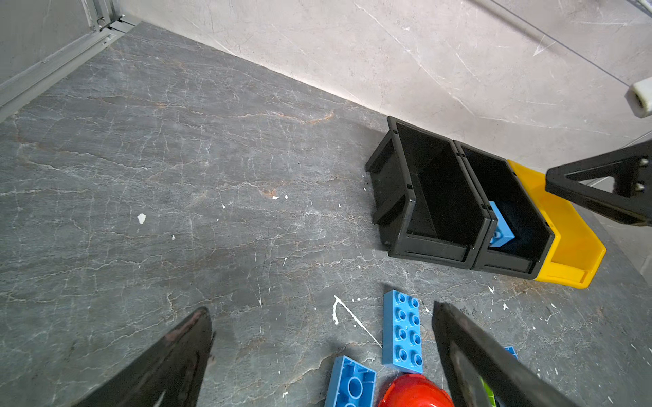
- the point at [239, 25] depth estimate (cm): 41.3
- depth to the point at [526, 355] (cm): 28.5
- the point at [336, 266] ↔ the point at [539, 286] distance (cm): 35.6
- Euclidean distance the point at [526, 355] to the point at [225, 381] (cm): 34.9
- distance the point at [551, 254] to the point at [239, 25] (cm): 60.5
